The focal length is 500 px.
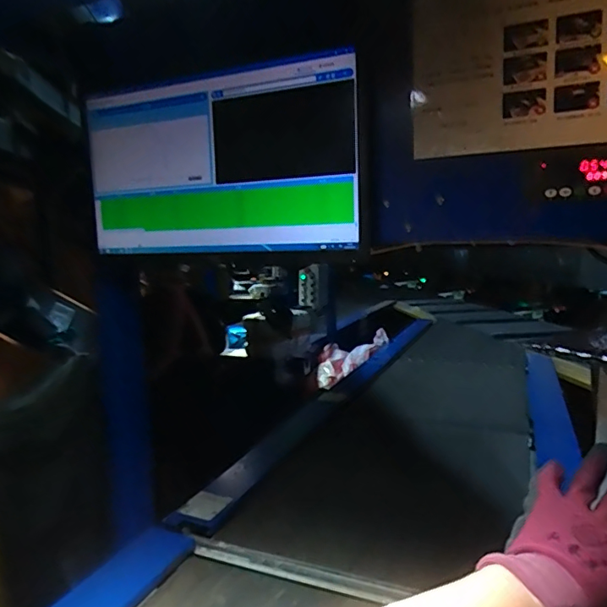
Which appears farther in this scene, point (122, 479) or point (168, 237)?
point (122, 479)

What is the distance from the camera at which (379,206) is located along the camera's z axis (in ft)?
2.296

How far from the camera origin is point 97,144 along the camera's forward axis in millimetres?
857

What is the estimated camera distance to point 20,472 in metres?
1.309

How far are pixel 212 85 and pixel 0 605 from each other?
1408mm

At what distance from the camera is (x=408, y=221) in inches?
27.24

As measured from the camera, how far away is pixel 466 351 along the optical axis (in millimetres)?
2532

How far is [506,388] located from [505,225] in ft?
5.051

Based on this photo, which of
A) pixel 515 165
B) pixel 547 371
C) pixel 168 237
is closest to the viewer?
pixel 515 165

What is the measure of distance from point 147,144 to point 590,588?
791mm

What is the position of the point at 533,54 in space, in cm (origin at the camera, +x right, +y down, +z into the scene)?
(28.1, -30.5, 61.2)

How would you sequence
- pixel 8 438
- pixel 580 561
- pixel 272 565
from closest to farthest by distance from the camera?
pixel 580 561
pixel 272 565
pixel 8 438

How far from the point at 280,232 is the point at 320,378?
6.527 feet

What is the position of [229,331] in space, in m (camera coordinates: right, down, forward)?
(-0.389, 0.149, 2.630)

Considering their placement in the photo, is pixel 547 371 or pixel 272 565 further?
pixel 547 371

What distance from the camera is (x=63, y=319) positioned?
265.9 centimetres

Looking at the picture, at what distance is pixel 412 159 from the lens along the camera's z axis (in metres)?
0.691

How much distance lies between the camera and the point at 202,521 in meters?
1.058

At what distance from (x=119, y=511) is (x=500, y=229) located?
1382 millimetres

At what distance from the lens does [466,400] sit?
1879 mm

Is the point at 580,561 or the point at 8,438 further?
the point at 8,438

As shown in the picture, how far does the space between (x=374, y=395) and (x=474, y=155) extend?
1247 millimetres

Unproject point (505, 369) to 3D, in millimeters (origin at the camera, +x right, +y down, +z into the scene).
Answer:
(903, 293, 2237)
